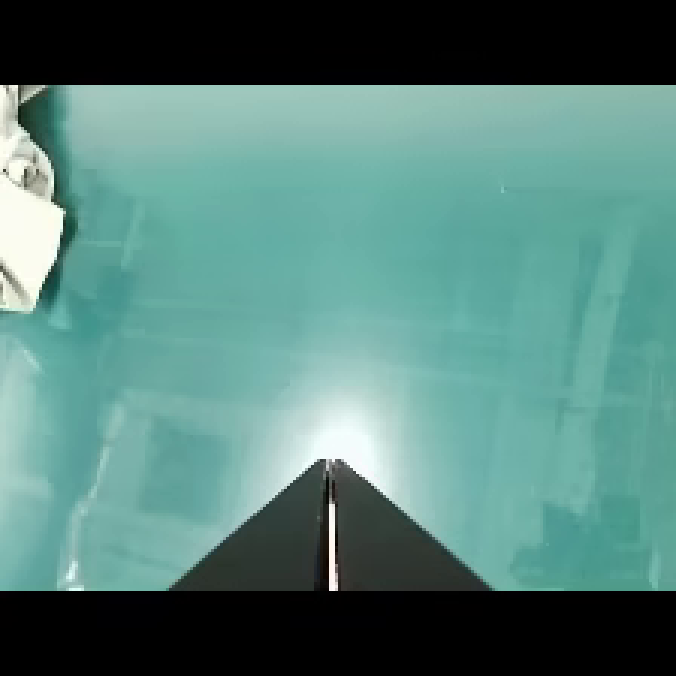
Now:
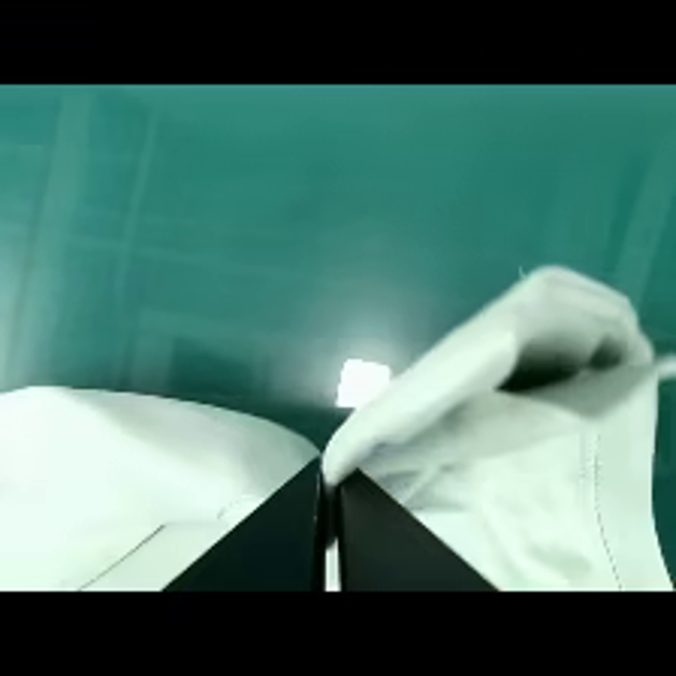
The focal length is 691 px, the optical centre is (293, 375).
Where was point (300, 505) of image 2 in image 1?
on the gripper
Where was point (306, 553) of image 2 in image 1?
on the gripper
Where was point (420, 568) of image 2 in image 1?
on the gripper
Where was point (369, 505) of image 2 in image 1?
on the gripper
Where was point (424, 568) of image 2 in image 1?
on the gripper
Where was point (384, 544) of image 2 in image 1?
on the gripper
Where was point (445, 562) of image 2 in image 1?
on the gripper
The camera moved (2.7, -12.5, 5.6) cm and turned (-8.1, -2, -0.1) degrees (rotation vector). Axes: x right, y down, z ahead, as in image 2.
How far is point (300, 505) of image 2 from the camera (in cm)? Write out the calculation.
In image 1: it moves with the camera, so can't triangulate
Estimated depth ≈ 13.6 cm
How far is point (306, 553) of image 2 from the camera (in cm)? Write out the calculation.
In image 1: it moves with the camera, so can't triangulate
Estimated depth ≈ 11.8 cm
